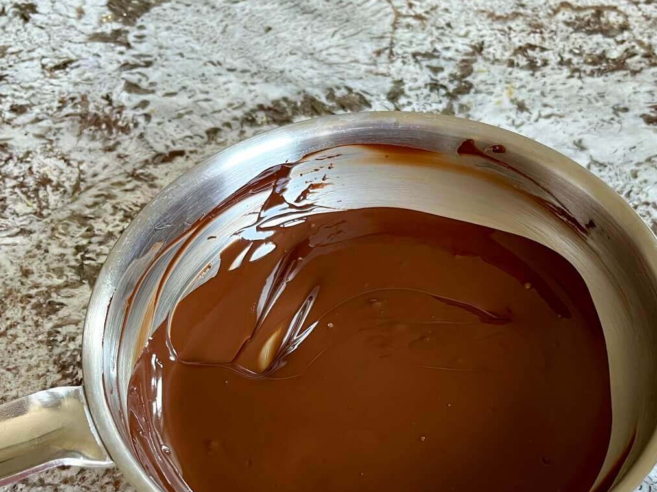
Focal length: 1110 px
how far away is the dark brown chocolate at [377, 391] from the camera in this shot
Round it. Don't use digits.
fifteen inches

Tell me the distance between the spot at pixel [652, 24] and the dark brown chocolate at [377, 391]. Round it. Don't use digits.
nine inches

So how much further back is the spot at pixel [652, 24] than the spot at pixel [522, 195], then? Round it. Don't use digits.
three inches

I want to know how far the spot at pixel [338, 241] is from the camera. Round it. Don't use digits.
sixteen inches

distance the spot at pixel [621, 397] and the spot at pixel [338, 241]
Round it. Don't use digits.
five inches

